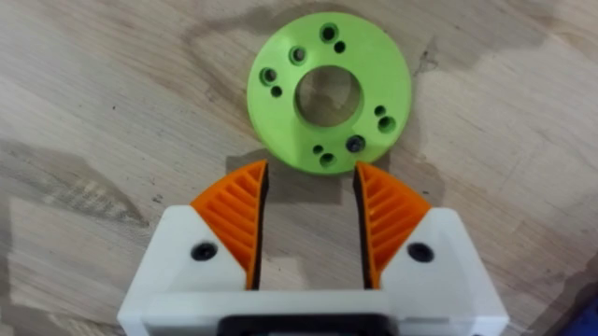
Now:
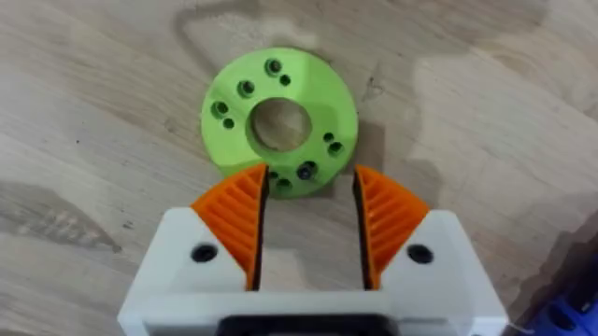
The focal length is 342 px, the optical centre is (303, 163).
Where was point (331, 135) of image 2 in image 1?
[382, 109]
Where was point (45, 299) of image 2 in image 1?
[66, 274]
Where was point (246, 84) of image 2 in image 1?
[298, 50]
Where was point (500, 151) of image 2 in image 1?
[554, 136]
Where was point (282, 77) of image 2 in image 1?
[337, 44]
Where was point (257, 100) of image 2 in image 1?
[308, 68]
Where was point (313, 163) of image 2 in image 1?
[362, 138]
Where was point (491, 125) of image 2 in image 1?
[548, 107]
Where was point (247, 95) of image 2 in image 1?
[298, 62]
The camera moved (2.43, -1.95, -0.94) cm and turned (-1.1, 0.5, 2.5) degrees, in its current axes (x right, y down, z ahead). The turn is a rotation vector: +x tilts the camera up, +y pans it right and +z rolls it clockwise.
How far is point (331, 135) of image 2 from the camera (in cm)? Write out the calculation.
Match in image 1: (382, 109)
Lens distortion: small
Corrected for the turn = (382, 109) rotated by (1.1, -0.5, -2.5) degrees = (377, 99)
Shift in x = 377 - 331 = 46 px
Pixels from centre = 377 - 303 = 74 px
Depth = (focal length × move right - pixels from centre × move ahead) / shift = (342 × 2.43 - 74 × (-0.94)) / 46 = (831.06 - (-69.56)) / 46 = 900.62 / 46 = 19.6 cm
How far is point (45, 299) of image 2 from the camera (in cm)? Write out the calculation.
Match in image 1: (66, 274)
Lens distortion: small
Corrected for the turn = (66, 274) rotated by (1.1, -0.5, -2.5) degrees = (68, 278)
Shift in x = 68 - 45 = 23 px
Pixels from centre = 68 - 303 = -235 px
Depth = (focal length × move right - pixels from centre × move ahead) / shift = (342 × 2.43 - (-235) × (-0.94)) / 23 = (831.06 - 220.9) / 23 = 610.16 / 23 = 26.5 cm
